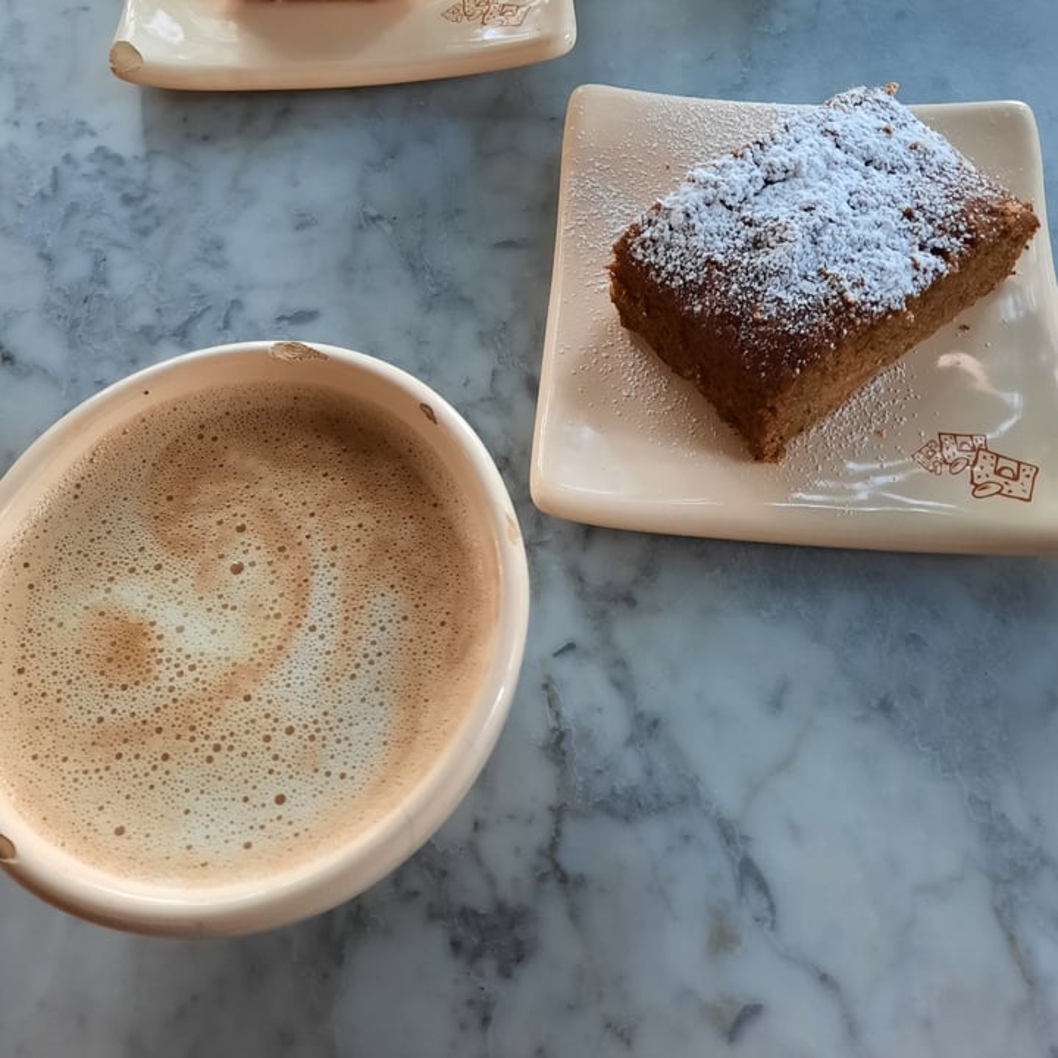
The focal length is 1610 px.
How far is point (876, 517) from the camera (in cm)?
30.5
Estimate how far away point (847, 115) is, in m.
0.337
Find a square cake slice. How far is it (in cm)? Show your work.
Pixel: (813, 262)
Edge pixels: (648, 341), (986, 177)
Size in pixels = sqrt((986 - 648)**2 + (341 - 177)**2) = 376 px
Actual size ~ 7.5 cm
Distance = focal length * actual size / size in pixels = 1610 * 7.5 / 376 = 32.1 cm
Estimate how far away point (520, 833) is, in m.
0.290
